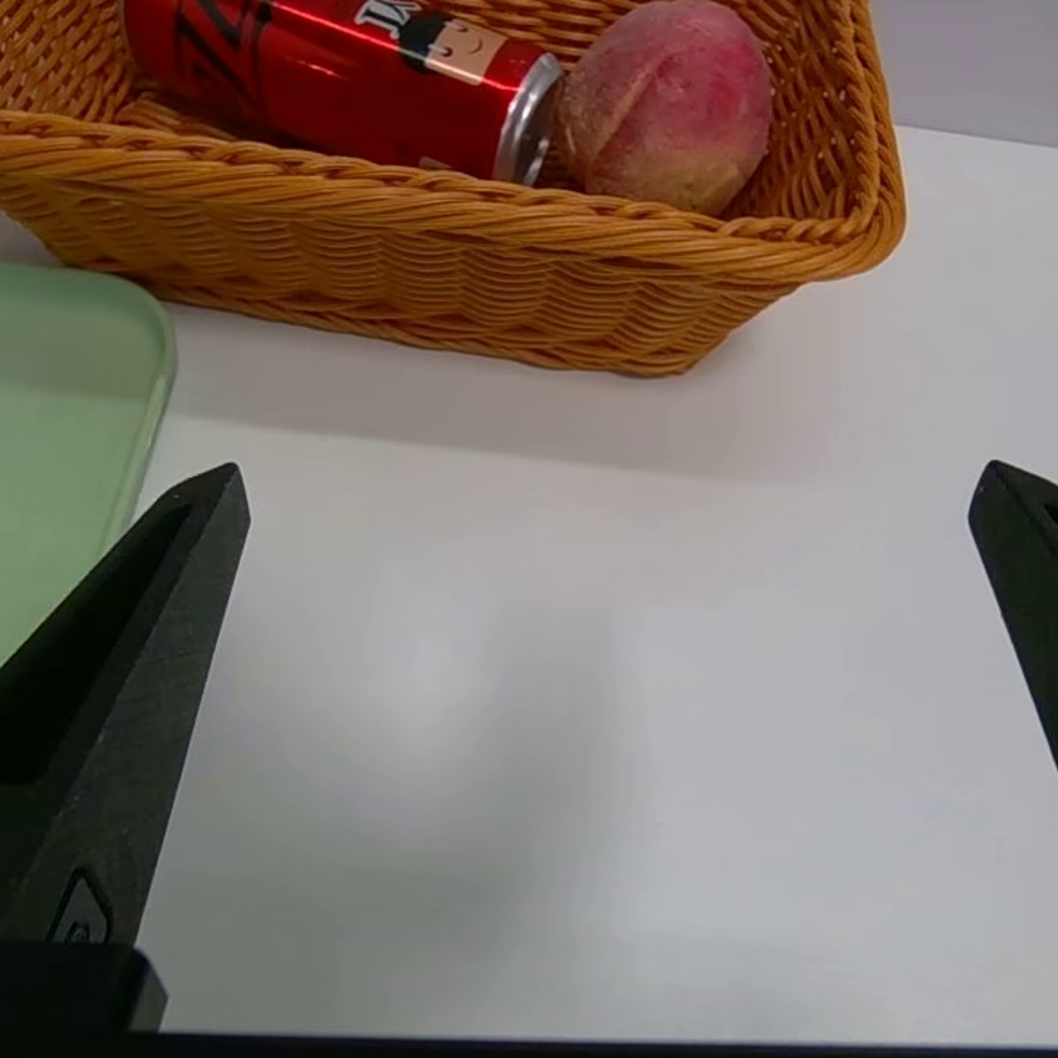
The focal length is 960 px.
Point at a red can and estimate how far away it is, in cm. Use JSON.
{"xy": [340, 74], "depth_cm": 32.4}
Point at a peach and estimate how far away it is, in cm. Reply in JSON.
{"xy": [670, 102], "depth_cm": 29.8}
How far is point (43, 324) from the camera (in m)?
0.32
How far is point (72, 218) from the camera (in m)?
0.29
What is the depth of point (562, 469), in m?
0.32
